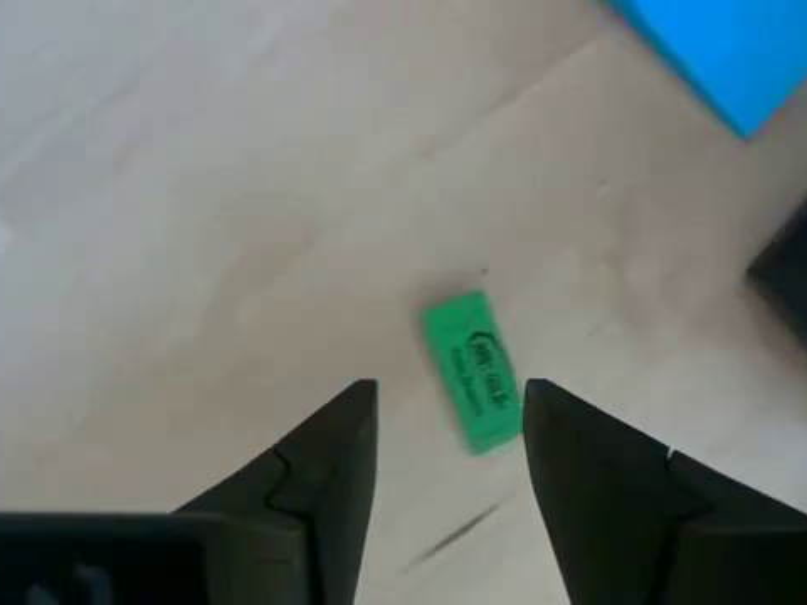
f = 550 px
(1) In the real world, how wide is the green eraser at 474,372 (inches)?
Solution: Approximately 0.8 inches.
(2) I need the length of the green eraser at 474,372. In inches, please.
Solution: About 1.9 inches, I think.
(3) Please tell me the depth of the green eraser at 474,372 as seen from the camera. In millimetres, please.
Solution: Around 160 millimetres.
